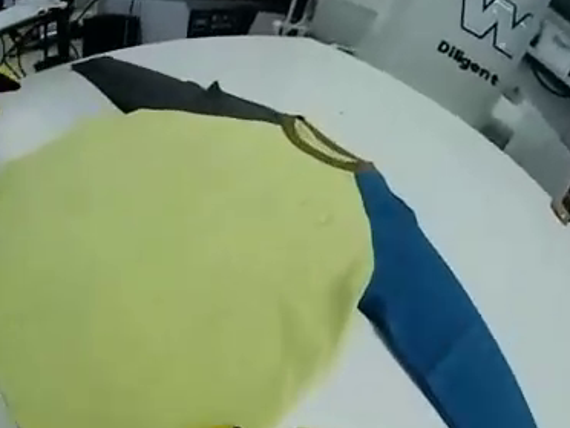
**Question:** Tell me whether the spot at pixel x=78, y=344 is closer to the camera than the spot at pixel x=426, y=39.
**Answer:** Yes

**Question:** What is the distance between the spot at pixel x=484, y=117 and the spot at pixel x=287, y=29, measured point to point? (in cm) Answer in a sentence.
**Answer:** The segment joining the spot at pixel x=484, y=117 and the spot at pixel x=287, y=29 has a length of 153.7 centimetres.

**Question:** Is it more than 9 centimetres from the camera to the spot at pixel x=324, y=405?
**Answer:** Yes

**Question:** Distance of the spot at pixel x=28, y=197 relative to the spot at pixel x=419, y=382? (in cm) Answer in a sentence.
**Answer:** The spot at pixel x=28, y=197 lies at a distance from the spot at pixel x=419, y=382 of about 37.3 centimetres.

